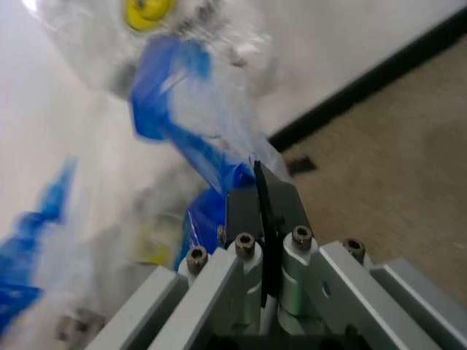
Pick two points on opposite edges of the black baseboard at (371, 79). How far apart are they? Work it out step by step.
Physical size ~ 4.0 cm
Opposite edges: (367, 73), (378, 89)
Size in the image = sqrt((378 - 367)**2 + (89 - 73)**2) = 19 px
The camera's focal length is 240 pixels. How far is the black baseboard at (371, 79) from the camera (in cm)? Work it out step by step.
Depth = focal length * physical size / size in the image = 240 * 4.0 / 19 = 50.5 cm
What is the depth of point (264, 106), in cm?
53.1
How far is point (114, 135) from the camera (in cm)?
53.0
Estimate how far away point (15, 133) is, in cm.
51.3
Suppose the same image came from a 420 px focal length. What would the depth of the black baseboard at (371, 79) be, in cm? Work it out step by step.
Depth = focal length * physical size / size in the image = 420 * 4.0 / 19 = 88.4 cm
